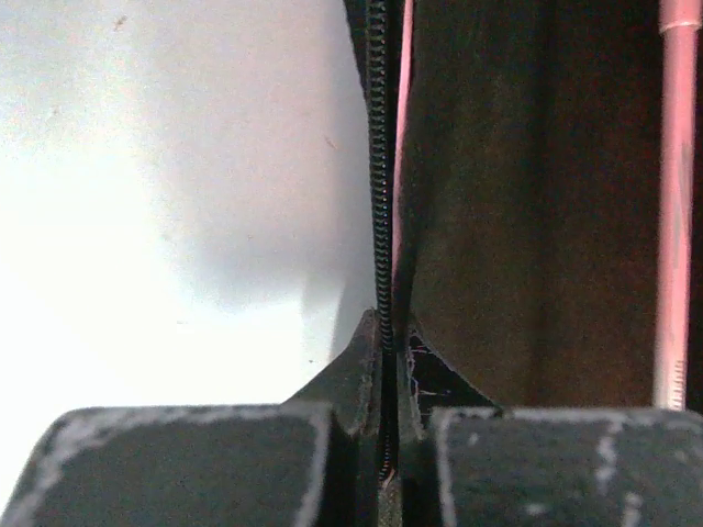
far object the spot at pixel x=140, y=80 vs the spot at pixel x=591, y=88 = The spot at pixel x=591, y=88
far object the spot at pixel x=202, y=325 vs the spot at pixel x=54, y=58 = The spot at pixel x=202, y=325
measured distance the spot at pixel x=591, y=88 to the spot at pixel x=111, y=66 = 14.7cm
